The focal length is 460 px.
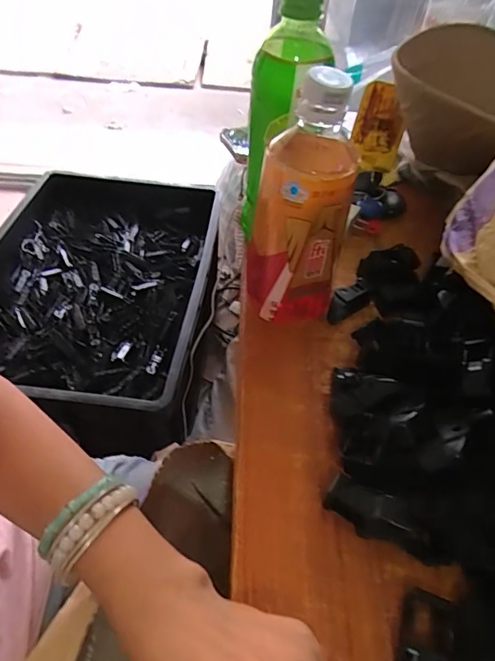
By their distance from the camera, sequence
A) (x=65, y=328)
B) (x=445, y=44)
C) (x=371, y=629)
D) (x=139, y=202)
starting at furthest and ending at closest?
1. (x=139, y=202)
2. (x=65, y=328)
3. (x=445, y=44)
4. (x=371, y=629)

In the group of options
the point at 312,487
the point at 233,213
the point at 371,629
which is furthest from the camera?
the point at 233,213

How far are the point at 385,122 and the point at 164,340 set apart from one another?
49.8 cm

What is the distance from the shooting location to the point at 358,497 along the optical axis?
0.275m

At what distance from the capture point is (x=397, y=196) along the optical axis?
52.5 cm

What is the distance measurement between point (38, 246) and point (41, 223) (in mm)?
67

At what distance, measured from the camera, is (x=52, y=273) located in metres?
0.900

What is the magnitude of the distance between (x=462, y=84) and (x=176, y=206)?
0.636 meters

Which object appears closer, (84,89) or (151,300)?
(151,300)

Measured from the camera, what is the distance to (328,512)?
28.9cm

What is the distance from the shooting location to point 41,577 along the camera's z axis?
34.2cm

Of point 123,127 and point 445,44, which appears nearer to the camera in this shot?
point 445,44

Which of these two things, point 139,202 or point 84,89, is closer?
point 139,202

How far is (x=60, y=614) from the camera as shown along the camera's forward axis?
0.979 feet

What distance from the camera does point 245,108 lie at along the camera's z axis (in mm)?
1995

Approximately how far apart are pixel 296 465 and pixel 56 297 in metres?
0.688

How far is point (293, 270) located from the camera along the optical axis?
343 mm

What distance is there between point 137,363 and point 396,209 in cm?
47.9

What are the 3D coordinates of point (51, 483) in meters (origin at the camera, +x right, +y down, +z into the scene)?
(-0.115, 0.090, 0.273)

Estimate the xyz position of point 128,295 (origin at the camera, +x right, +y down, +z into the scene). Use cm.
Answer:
(-22.3, -6.6, 86.9)

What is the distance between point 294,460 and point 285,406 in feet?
0.138

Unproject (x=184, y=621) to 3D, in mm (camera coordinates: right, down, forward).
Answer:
(-30, 139, 223)

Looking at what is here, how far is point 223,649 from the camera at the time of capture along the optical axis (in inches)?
8.20
